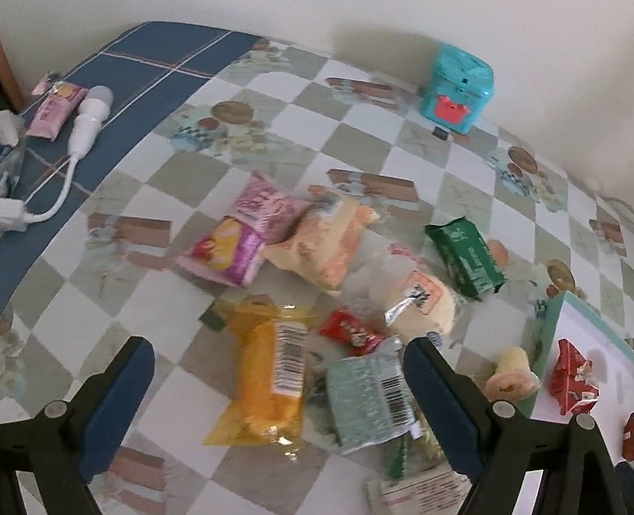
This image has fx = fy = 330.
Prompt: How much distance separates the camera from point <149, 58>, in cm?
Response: About 39.9 centimeters.

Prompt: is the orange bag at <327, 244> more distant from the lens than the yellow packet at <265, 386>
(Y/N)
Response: Y.

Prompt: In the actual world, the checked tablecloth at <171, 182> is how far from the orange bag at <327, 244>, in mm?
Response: About 171 millimeters.

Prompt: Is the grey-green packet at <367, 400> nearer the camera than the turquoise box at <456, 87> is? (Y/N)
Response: Y.

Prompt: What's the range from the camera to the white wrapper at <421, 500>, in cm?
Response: About 17.9 centimeters.

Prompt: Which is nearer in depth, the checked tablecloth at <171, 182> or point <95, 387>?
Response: Point <95, 387>.

